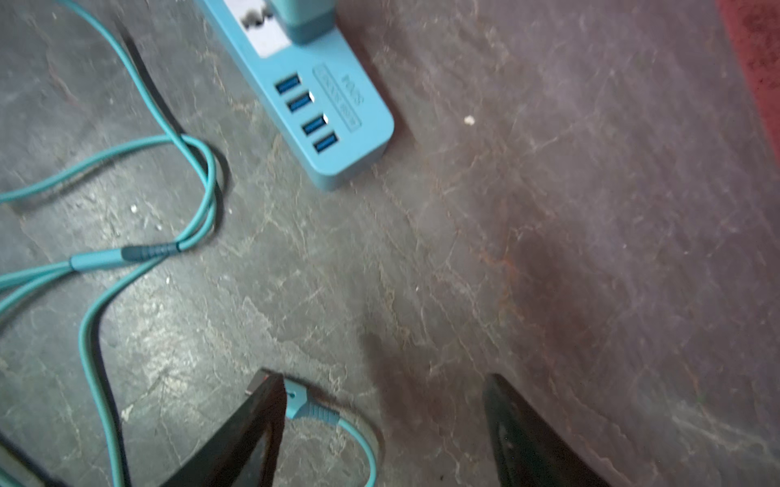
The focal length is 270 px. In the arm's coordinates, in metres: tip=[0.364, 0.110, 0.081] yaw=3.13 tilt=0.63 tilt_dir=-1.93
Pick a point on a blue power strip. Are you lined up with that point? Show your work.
Blue power strip: at (323, 104)
Where the gripper would land, going straight down: (358, 345)
Error right in the image: about -0.025 m
Error up in the image: about 0.117 m
Image right, in the arm's axes = (cos(yaw), sin(yaw)) = (cos(3.13), sin(3.13)) = (-1.000, 0.012)
Image up, in the arm's axes = (-sin(yaw), cos(yaw)) = (-0.012, -1.000)
Move = error right * image right + error up * image up = -0.025 * (-1.000, 0.012) + 0.117 * (-0.012, -1.000) = (0.024, -0.117) m
Target = tip + move = (0.364, 0.110) + (0.024, -0.117) = (0.388, -0.007) m
Length of the move = sqrt(0.024^2 + (-0.117)^2) = 0.119 m
Lined up (within 0.02 m)? 0.119 >= 0.02, so no
